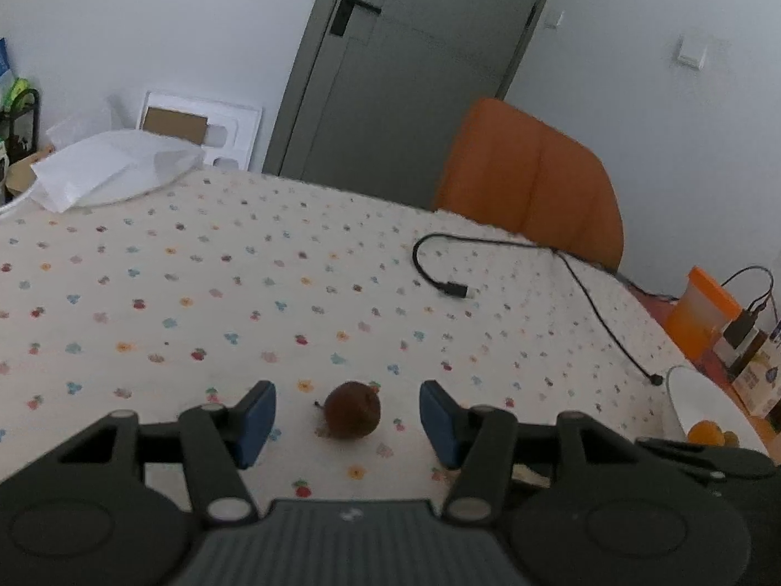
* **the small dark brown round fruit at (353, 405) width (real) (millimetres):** 23
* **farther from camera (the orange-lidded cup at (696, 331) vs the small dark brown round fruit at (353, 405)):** orange-lidded cup
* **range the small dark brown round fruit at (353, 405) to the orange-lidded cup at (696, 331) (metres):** 0.517
